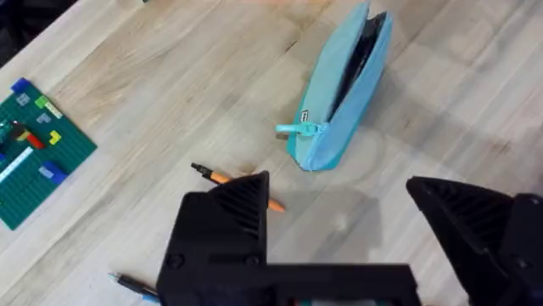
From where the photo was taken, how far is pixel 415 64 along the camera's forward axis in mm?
471

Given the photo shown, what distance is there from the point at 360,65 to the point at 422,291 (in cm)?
30.6

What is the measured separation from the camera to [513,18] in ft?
1.59

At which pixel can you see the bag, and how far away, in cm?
[344, 89], 37.8 cm

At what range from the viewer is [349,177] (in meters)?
0.44

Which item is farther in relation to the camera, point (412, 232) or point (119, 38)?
point (119, 38)

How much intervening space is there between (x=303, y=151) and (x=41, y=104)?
394 millimetres

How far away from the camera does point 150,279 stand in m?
0.41

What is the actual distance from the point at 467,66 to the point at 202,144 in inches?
16.39

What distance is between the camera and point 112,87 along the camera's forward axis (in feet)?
1.53

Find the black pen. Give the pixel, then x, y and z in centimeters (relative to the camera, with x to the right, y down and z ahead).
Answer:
[127, 283], at (-18.7, 16.8, 40.9)

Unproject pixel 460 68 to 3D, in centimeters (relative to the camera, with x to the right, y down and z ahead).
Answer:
(29.1, -13.3, 47.0)

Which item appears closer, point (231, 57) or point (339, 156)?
point (339, 156)

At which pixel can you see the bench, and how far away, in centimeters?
[170, 93], 46.4 centimeters

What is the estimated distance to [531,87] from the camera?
46.4 cm

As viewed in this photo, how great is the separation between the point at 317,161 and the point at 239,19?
0.26m

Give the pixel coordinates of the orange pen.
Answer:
(222, 178)

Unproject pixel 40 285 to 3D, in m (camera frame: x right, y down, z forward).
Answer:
(-0.307, 0.173, 0.414)

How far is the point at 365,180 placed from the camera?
17.21 inches

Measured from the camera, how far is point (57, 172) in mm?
431
